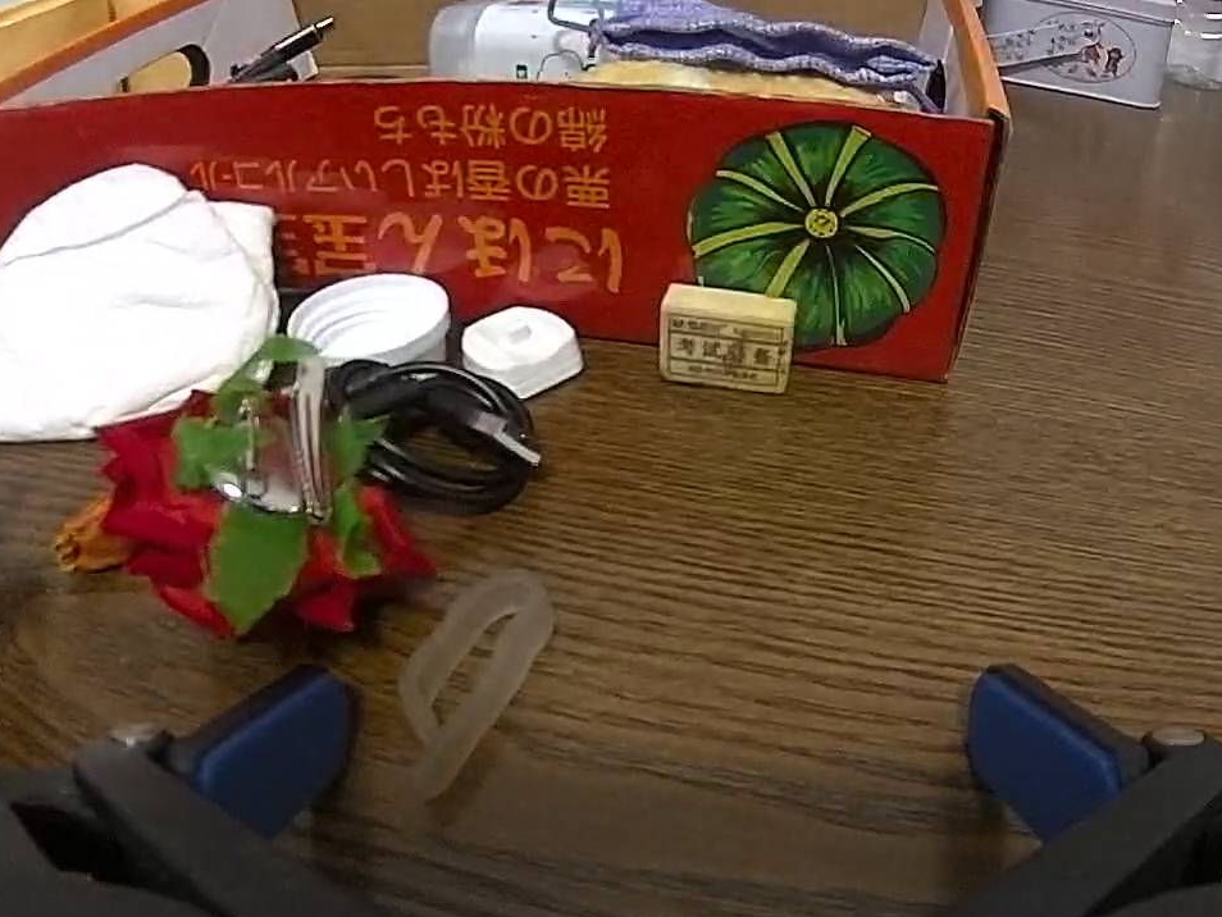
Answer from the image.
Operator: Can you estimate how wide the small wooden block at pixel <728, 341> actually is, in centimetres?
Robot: I'd estimate 3.1 cm.
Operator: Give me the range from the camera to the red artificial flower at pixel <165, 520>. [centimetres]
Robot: The red artificial flower at pixel <165, 520> sits about 14.0 cm away.
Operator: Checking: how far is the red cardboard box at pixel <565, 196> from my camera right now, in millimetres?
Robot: Close to 221 mm.
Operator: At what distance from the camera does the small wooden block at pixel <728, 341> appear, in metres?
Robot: The depth is 0.223 m.
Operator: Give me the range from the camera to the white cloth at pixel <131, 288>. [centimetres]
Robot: The depth is 22.3 cm.
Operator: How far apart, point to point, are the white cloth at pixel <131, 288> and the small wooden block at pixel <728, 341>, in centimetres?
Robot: Looks like 15.8 cm.
